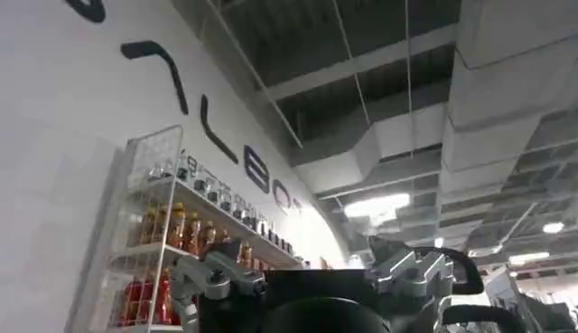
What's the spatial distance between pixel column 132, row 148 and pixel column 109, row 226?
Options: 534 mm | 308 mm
308 mm
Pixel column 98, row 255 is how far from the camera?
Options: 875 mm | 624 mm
875 mm
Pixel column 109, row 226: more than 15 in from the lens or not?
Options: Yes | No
Yes
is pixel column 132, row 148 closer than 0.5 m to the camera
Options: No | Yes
No
